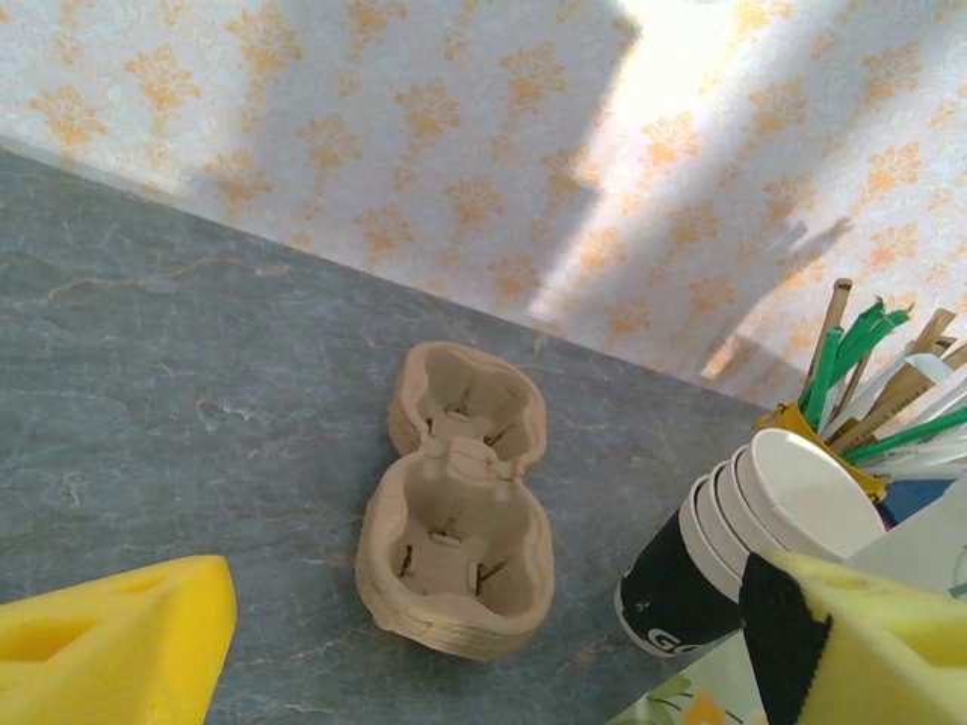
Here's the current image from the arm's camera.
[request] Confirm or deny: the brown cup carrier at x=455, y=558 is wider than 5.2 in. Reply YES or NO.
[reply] NO.
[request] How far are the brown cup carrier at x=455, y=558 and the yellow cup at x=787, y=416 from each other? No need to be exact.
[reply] 13 in.
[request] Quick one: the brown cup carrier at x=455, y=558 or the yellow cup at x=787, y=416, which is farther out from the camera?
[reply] The yellow cup.
